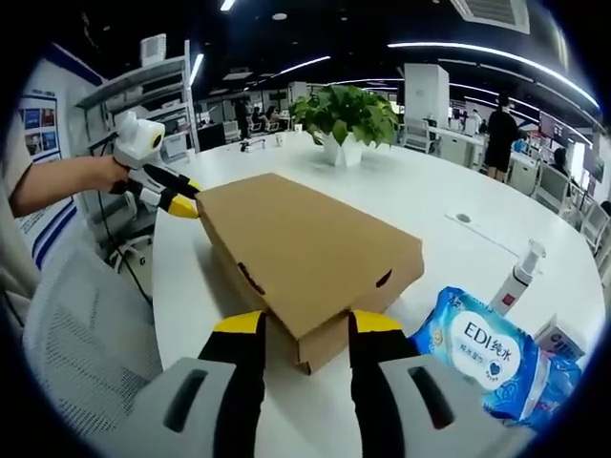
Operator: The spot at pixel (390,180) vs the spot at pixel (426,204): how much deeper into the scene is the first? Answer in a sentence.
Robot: The spot at pixel (390,180) sits deeper in the scene than the spot at pixel (426,204), by 5.3 inches.
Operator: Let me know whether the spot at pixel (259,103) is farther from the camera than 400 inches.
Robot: No
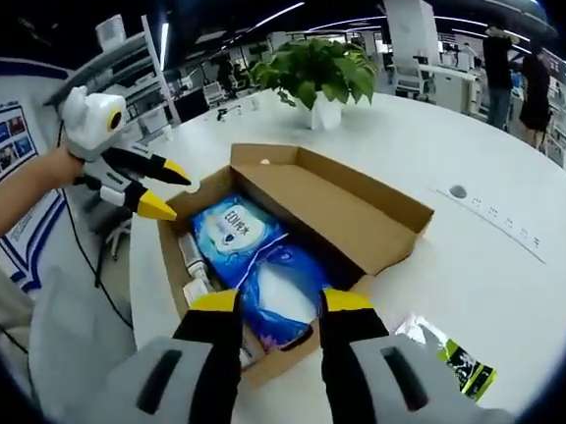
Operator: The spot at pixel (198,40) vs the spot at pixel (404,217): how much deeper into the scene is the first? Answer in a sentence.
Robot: The spot at pixel (198,40) sits deeper in the scene than the spot at pixel (404,217), by 144.6 inches.
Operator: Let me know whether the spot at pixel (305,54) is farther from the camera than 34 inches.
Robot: No
